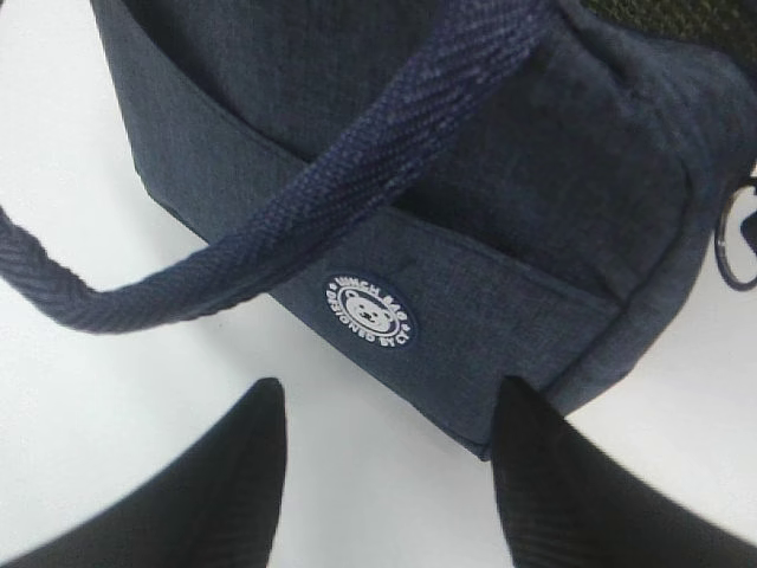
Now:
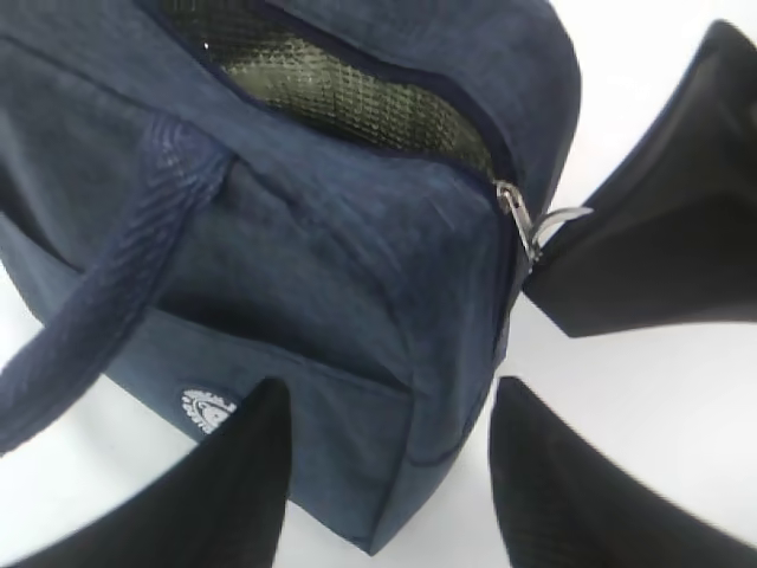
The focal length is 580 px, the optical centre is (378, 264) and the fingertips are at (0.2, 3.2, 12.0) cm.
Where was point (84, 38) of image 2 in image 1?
out of view
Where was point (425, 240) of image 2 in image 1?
[727, 138]
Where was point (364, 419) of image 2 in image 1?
[550, 328]
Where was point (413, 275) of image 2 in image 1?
[716, 174]
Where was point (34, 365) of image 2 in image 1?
[269, 235]
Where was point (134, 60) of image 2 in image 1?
out of view
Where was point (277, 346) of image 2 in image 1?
[475, 239]
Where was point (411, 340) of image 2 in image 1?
[679, 247]
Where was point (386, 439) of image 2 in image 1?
[562, 351]
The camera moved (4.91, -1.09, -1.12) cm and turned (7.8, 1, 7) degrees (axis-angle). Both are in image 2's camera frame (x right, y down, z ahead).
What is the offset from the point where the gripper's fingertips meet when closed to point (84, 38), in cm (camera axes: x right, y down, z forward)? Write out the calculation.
In image 1: out of view, so can't triangulate
Depth by eye ≈ 12.3 cm
Right of the camera = (x - centre x) · depth / focal length = (84 - 378) · 12.3 / 580 = -6.2 cm
Down from the camera = (y - centre y) · depth / focal length = (38 - 264) · 12.3 / 580 = -4.8 cm
Offset = (right, down, depth) - fingertips = (-6.2, -4.8, 12.3) - (0.2, 3.2, 12.0) = (-6.4, -8.0, 0.3) cm
Would closing now pinch that exact spot? no
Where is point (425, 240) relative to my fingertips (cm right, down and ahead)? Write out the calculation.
In image 1: (727, 138)
Lens distortion: small
Without the rotation = (727, 138) rotated by (-7.8, -1, -7) degrees = (693, 180)
Shift in x = 693 - 425 = 268 px
Pixels from centre = 693 - 378 = 315 px
Depth = (focal length · move right - pixels from centre · move ahead) / shift = (580 · 4.91 - 315 · (-1.12)) / 268 = (2847.8 - (-352.8)) / 268 = 3200.6 / 268 = 11.9 cm
Right of the camera = (x - centre x) · depth / focal length = (425 - 378) · 11.9 / 580 = 1.0 cm
Down from the camera = (y - centre y) · depth / focal length = (240 - 264) · 11.9 / 580 = -0.5 cm
Offset = (right, down, depth) - fingertips = (1.0, -0.5, 11.9) - (0.2, 3.2, 12.0) = (0.8, -3.7, -0.1) cm
Would closing now pinch that exact spot? no
